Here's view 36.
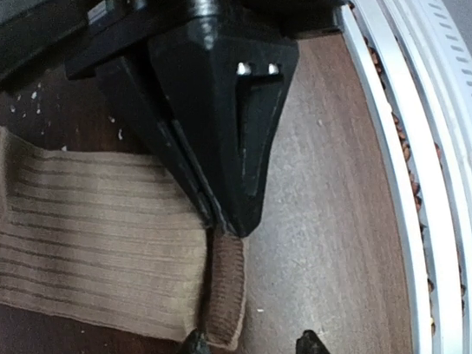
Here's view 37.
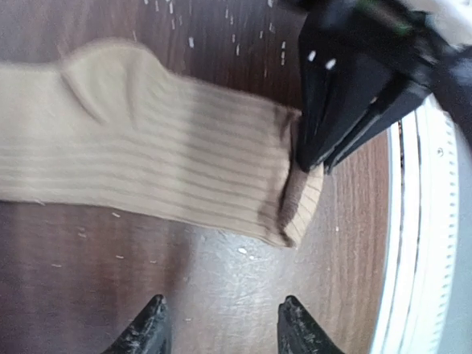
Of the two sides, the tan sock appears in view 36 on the left.
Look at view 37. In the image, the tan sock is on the left.
